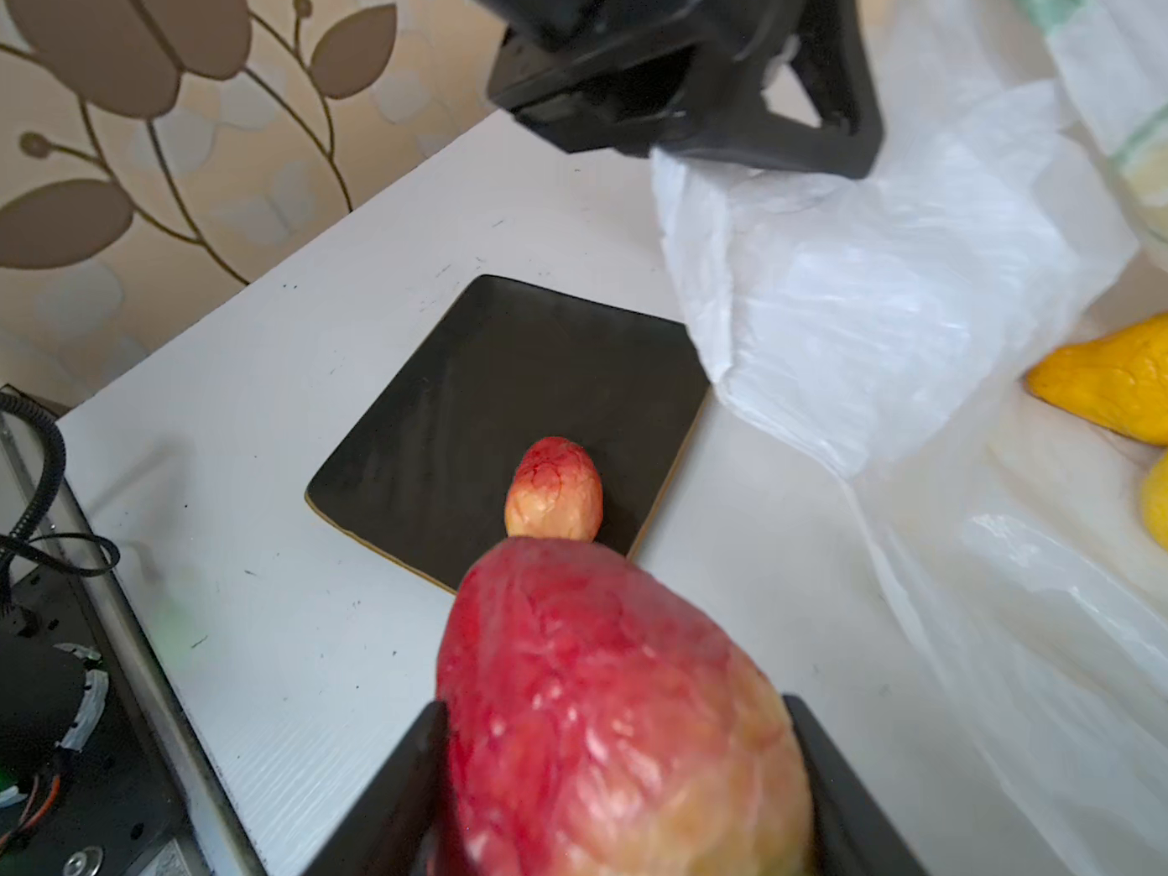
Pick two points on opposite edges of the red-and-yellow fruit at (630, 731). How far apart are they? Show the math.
Real size ≈ 4.5 cm
Opposite edges: (450, 731), (793, 731)
Size in the image = 793 − 450 = 343 px
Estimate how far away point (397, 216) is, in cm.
53.6
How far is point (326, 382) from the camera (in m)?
0.43
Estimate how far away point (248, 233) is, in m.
0.56
